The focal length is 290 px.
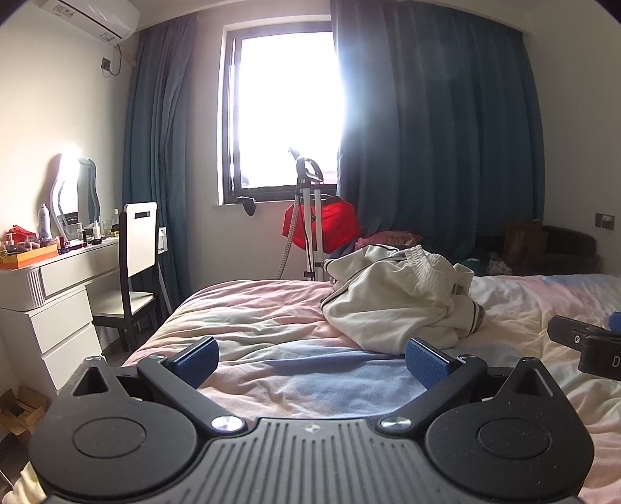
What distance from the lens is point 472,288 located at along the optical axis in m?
0.765

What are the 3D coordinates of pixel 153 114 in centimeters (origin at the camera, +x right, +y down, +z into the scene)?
(-115.6, -111.8, 161.7)

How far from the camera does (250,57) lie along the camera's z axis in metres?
1.736

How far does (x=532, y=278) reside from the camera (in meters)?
0.800

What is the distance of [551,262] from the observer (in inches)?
44.04

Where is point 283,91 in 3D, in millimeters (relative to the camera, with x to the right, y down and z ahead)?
(-225, -1287, 1795)

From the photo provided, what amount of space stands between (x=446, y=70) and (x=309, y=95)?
1.008 m

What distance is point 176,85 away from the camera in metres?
1.593

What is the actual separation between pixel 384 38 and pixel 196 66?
54.34 inches

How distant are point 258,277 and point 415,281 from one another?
5.004 feet

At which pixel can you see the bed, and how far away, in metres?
(252, 321), 0.612 metres

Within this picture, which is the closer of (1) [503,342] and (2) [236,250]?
(1) [503,342]

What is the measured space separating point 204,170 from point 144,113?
68.2 cm

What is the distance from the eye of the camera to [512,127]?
1600mm

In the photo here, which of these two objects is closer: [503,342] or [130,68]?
[503,342]

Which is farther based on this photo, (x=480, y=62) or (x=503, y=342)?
(x=480, y=62)

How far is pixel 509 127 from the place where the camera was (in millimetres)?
1603

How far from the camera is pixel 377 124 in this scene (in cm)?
164.3
